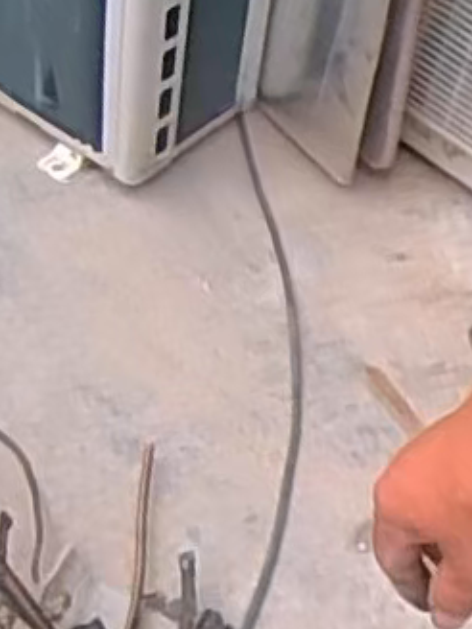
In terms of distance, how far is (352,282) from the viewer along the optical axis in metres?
1.477

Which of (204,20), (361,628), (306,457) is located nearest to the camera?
(361,628)

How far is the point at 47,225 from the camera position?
148.2cm

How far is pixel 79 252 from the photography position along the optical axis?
1.456m

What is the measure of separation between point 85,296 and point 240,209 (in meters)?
0.254

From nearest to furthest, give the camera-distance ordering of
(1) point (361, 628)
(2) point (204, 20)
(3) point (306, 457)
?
(1) point (361, 628) < (3) point (306, 457) < (2) point (204, 20)

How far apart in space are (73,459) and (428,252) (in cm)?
55.8

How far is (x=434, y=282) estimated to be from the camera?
1.494 meters

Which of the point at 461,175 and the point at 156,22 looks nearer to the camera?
the point at 156,22

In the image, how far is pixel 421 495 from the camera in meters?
0.573

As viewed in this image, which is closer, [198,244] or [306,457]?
[306,457]

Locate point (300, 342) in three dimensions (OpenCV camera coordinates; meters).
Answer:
(0.077, 0.032, 1.396)

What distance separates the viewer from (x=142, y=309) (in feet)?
4.624

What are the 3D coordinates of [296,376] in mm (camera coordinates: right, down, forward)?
(70, 70, 1363)

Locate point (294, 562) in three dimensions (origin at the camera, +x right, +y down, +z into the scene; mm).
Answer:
(59, 246, 1207)

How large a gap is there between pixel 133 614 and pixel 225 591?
0.091 metres

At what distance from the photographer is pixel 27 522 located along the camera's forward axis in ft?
3.907

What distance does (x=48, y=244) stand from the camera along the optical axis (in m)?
1.460

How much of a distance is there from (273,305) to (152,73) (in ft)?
1.076

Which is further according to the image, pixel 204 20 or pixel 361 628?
pixel 204 20

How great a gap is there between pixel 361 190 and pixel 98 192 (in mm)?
363

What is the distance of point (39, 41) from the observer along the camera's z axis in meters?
1.453

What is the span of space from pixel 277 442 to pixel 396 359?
0.200 metres
